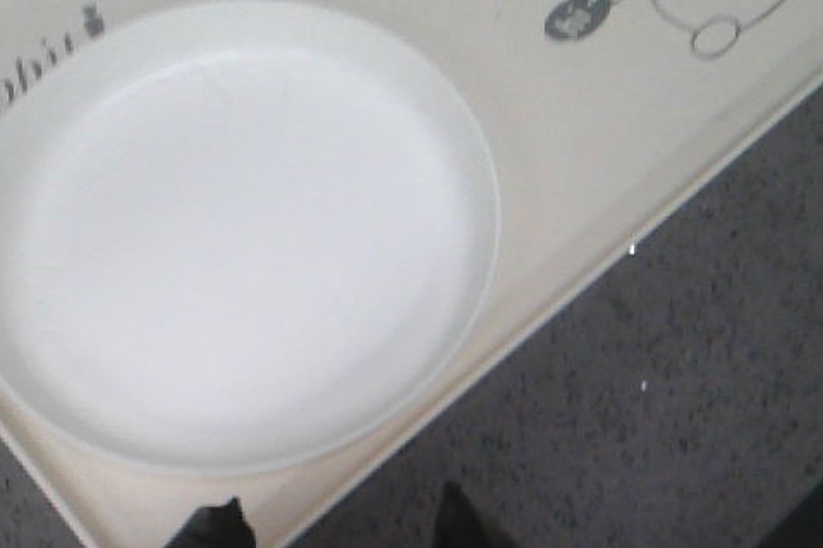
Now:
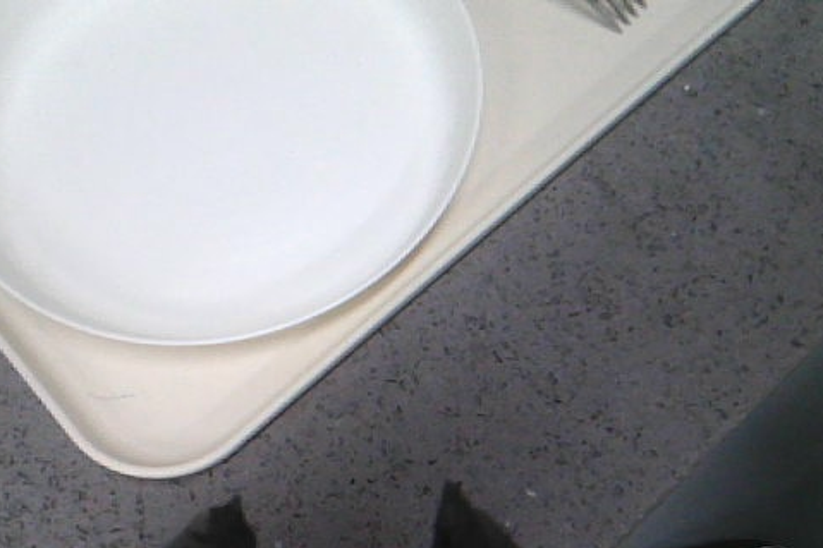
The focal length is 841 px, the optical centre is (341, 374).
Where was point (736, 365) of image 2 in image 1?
[750, 493]
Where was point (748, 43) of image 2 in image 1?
[763, 161]
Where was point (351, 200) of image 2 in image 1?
[371, 314]
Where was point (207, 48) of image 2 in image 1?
[230, 157]
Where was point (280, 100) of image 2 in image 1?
[302, 211]
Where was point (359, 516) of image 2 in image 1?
out of view
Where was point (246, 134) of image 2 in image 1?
[268, 246]
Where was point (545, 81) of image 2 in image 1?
[562, 196]
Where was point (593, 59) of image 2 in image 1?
[610, 175]
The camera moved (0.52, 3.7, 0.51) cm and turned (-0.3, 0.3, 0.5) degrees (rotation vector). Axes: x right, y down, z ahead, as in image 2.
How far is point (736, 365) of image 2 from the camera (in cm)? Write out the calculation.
Match in image 1: (750, 493)
Lens distortion: small
Without the rotation = (750, 493) rotated by (0.3, -0.3, -0.5) degrees = (745, 485)
Disparity in y = 485 - 365 = 120 px
Pixels from centre = 485 - 374 = 111 px
Depth = (focal length * move down - pixels from centre * move ahead) / disparity = (841 * 3.7 - 111 * 0.51) / 120 = (3111.7 - 56.61) / 120 = 3055.09 / 120 = 25.5 cm
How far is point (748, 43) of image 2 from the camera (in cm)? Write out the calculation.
Match in image 1: (763, 161)
Lens distortion: small
Without the rotation = (763, 161) rotated by (0.3, -0.3, -0.5) degrees = (756, 153)
Disparity in y = 153 - 43 = 110 px
Pixels from centre = 153 - 374 = -221 px
Depth = (focal length * move down - pixels from centre * move ahead) / disparity = (841 * 3.7 - (-221) * 0.51) / 110 = (3111.7 - (-112.71)) / 110 = 3224.41 / 110 = 29.3 cm
